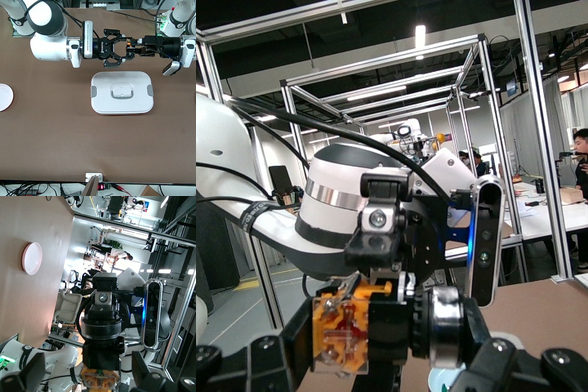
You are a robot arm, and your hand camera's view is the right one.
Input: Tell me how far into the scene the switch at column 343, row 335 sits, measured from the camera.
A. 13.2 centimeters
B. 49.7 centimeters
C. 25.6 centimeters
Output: A. 13.2 centimeters
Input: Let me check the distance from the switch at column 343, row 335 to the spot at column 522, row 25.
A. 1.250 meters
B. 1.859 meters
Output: A. 1.250 meters
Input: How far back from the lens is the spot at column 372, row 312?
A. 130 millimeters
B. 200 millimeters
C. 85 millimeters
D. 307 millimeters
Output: A. 130 millimeters
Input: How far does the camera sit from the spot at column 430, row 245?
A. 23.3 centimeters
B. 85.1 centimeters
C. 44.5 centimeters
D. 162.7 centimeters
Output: A. 23.3 centimeters
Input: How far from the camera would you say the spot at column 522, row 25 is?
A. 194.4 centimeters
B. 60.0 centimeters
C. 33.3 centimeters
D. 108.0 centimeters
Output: D. 108.0 centimeters
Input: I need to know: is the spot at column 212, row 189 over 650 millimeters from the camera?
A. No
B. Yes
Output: A. No
